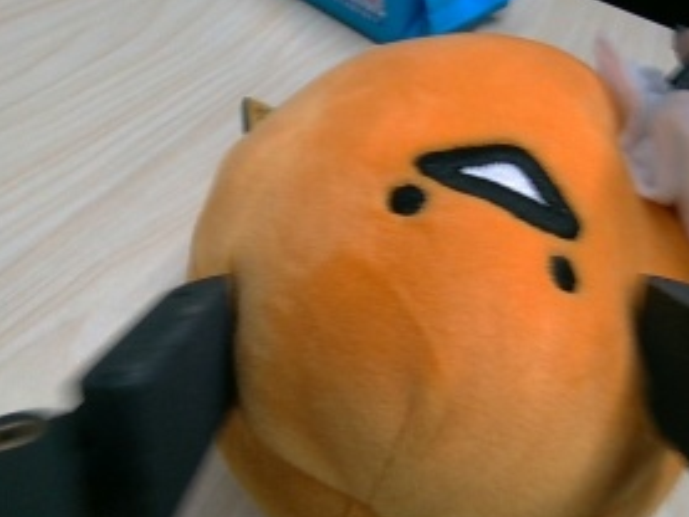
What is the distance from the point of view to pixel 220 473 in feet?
0.472

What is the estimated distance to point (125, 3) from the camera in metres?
0.294

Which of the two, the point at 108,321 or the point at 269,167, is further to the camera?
the point at 108,321

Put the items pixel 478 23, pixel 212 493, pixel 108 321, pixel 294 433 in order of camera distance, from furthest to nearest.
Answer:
pixel 478 23
pixel 108 321
pixel 212 493
pixel 294 433

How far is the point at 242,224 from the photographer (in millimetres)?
95

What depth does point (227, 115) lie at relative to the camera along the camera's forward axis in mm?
245

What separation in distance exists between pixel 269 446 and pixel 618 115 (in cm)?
8.8

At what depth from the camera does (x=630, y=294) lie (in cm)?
8.6

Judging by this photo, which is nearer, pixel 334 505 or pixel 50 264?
pixel 334 505

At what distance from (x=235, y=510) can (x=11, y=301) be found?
0.309ft

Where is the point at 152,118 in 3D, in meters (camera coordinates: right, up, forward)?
(-0.081, 0.059, 0.236)

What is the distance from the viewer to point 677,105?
0.099 metres

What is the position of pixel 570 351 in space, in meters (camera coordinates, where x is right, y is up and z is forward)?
(0.037, -0.015, 0.085)

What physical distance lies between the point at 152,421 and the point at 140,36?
261 mm

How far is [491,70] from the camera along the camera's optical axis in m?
0.104

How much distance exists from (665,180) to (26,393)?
0.545 feet

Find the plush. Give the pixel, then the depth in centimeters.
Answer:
[419,334], 8.4 centimeters

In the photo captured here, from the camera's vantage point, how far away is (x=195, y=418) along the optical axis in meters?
0.075
